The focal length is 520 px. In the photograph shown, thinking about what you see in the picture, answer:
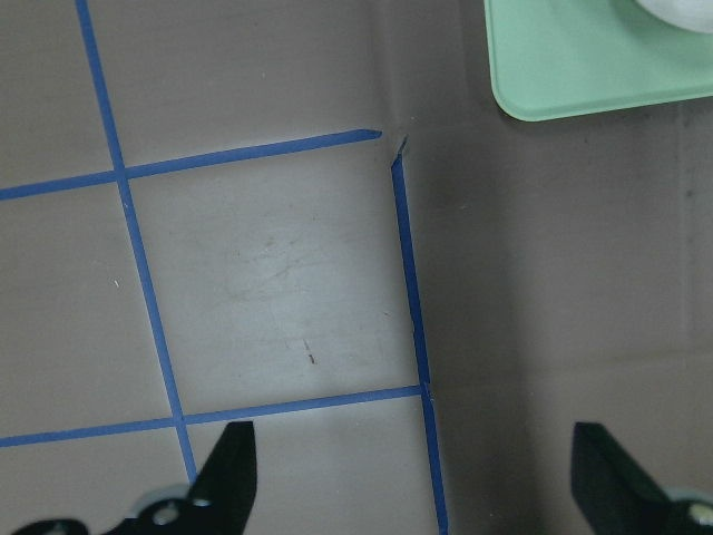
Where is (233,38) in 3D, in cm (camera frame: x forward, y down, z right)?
(43.1, -19.0, -11.0)

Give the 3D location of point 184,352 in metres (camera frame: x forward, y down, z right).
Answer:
(0.492, 0.081, -0.172)

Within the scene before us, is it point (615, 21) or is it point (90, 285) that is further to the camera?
point (90, 285)

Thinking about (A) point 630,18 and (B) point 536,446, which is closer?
(A) point 630,18

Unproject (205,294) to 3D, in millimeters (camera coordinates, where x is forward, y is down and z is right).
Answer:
(479, 25, -148)

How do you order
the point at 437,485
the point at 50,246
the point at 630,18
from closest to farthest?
the point at 630,18
the point at 50,246
the point at 437,485

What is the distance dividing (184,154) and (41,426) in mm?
309

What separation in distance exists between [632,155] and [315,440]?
38.8 centimetres

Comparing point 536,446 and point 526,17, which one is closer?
point 526,17

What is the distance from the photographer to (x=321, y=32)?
1.407 ft

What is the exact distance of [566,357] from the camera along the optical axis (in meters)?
0.48

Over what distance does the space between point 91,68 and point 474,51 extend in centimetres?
32.1

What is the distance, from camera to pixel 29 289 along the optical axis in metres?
0.48

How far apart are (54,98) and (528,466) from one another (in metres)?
0.55

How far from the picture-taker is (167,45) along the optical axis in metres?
0.43

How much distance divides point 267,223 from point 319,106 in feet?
0.36

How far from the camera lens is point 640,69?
0.43 metres

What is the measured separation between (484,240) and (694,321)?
207mm

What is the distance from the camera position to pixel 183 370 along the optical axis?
496 millimetres

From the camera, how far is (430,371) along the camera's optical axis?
48.9 centimetres

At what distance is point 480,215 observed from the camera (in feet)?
1.50

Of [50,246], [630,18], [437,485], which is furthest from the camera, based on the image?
[437,485]

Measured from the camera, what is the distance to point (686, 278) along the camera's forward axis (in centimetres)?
46.3
